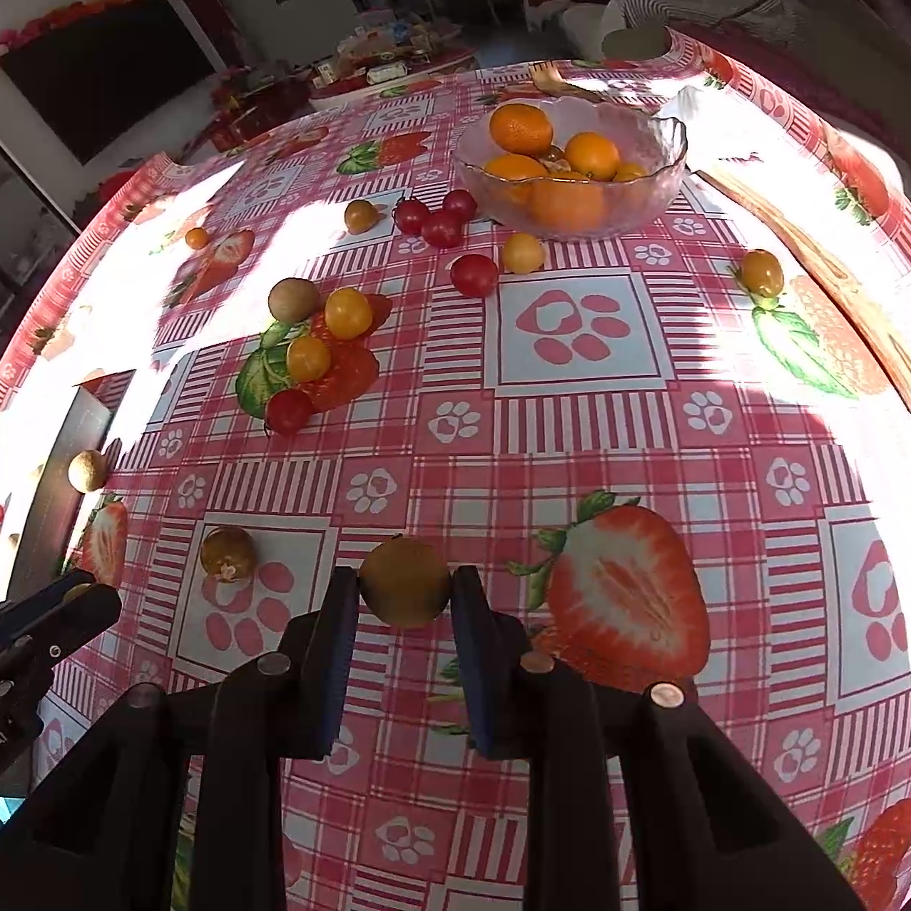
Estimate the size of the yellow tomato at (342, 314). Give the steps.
Actual size ≈ 2.2 cm
Endpoints: (325, 321), (369, 304)
Size in the image = √((369 - 325)² + (321 - 304)²) = 47 px
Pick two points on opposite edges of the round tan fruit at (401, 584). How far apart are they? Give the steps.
Actual size ≈ 2.3 cm
Endpoints: (370, 608), (440, 556)
Size in the image = √((440 - 370)² + (608 - 556)²) = 87 px
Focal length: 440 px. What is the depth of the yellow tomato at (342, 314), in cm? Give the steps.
Distance from the camera = focal length · actual size / size in the image = 440 · 2.2 / 47 = 20.6 cm
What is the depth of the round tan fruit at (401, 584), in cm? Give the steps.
Distance from the camera = focal length · actual size / size in the image = 440 · 2.3 / 87 = 11.6 cm
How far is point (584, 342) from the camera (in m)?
0.160
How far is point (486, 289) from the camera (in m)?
0.179
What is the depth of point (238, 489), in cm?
18.4
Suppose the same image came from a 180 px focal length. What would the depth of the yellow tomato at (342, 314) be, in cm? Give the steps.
Distance from the camera = focal length · actual size / size in the image = 180 · 2.2 / 47 = 8.4 cm
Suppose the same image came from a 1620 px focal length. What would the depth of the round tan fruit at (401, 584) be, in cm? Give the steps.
Distance from the camera = focal length · actual size / size in the image = 1620 · 2.3 / 87 = 42.8 cm
